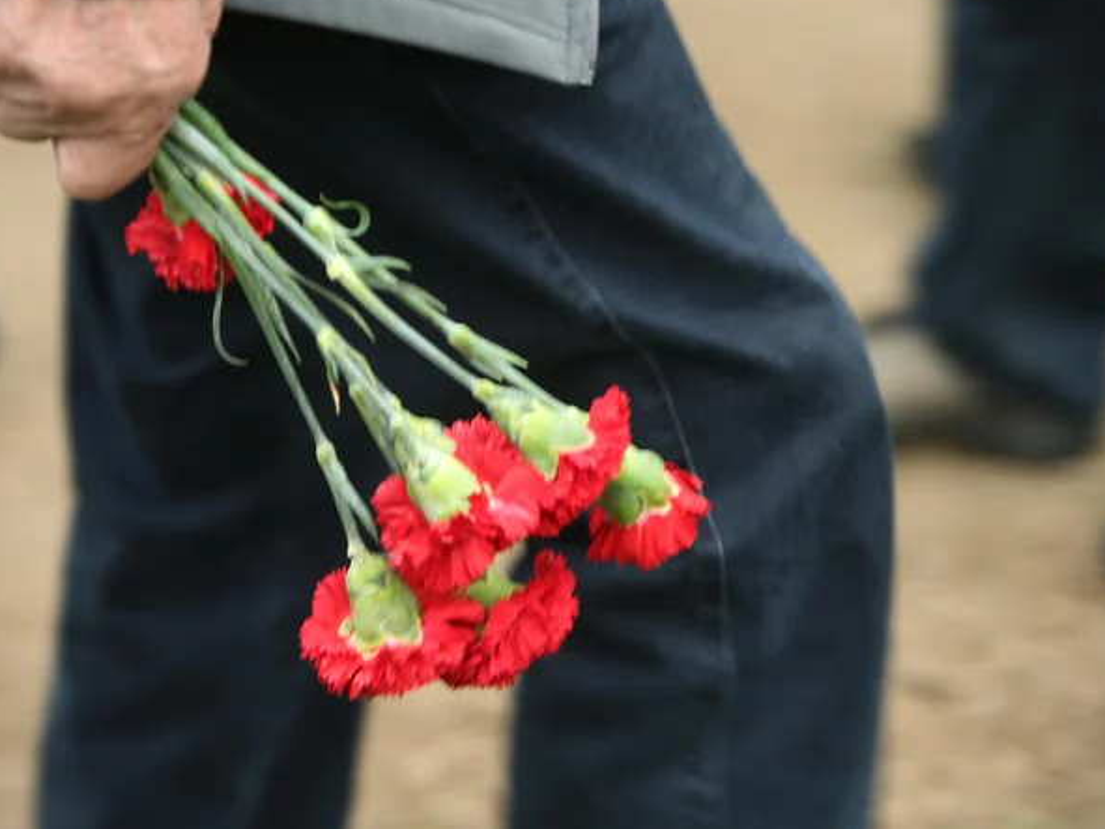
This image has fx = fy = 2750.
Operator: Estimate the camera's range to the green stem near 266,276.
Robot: I'd estimate 102.7 cm.
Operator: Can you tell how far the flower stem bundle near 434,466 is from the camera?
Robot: I'd say 96.3 cm.
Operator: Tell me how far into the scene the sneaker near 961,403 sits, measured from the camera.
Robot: The sneaker near 961,403 sits about 209.7 cm away.
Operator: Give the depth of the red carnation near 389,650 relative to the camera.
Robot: Roughly 98.4 cm.
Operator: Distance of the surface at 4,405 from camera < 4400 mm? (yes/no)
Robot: yes
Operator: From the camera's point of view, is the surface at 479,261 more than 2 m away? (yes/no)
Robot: no
